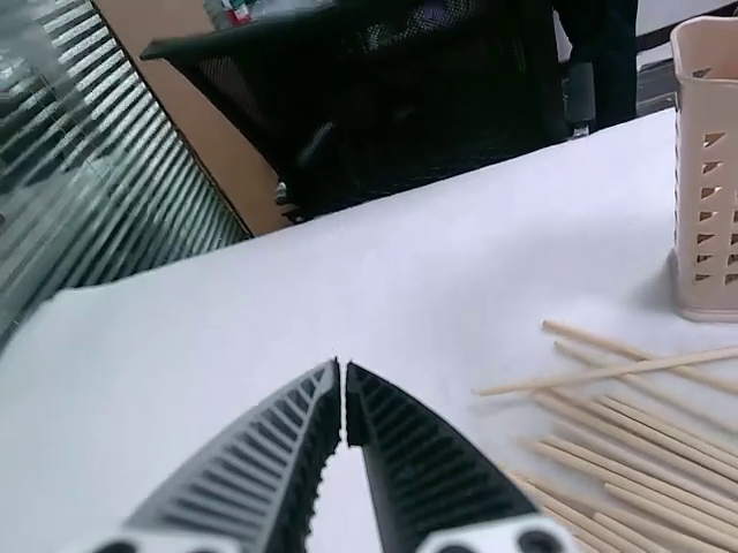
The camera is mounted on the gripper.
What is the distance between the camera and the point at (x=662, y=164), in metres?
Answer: around 0.409 metres
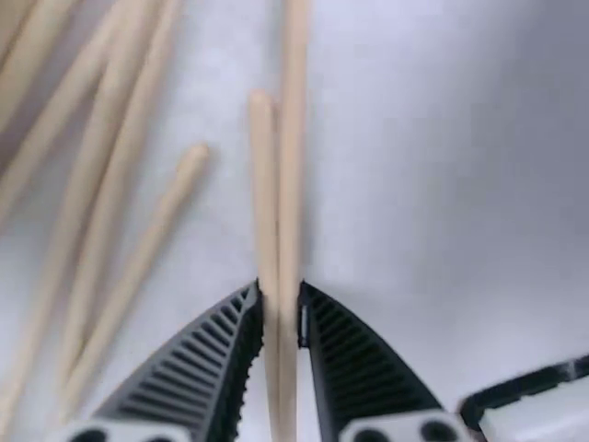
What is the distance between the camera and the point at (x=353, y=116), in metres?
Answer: around 0.109 metres
